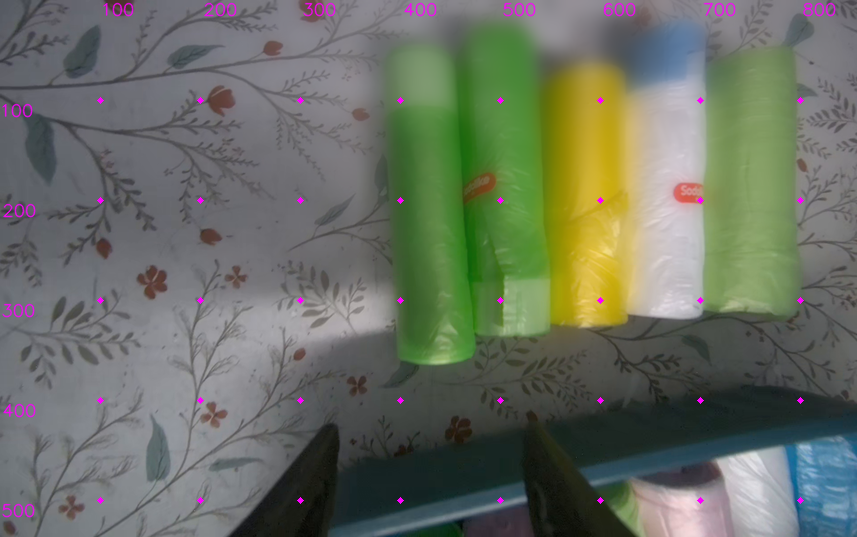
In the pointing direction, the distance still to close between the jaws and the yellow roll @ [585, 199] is 87 millimeters.
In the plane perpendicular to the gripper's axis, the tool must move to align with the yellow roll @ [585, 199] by 79 millimeters right and 48 millimeters up.
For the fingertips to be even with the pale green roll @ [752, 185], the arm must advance 95 millimeters.
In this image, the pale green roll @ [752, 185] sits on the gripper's right.
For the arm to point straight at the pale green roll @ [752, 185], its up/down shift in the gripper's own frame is 53 millimeters up.
